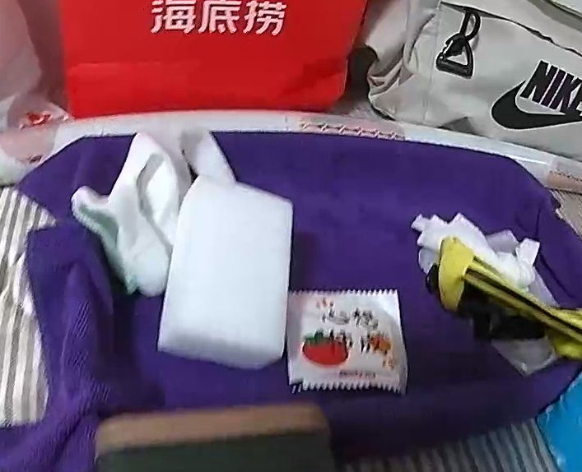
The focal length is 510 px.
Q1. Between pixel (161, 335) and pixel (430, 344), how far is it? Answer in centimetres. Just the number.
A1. 14.6

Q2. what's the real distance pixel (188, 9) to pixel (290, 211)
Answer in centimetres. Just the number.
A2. 19.4

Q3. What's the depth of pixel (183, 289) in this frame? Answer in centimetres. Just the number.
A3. 20.7

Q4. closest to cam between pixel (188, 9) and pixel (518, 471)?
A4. pixel (518, 471)

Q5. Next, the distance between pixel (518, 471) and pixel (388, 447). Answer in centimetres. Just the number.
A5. 8.3

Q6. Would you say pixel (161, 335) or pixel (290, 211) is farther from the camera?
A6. pixel (290, 211)

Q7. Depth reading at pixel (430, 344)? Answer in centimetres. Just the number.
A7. 26.5

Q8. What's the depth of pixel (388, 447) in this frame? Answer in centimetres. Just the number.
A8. 20.4

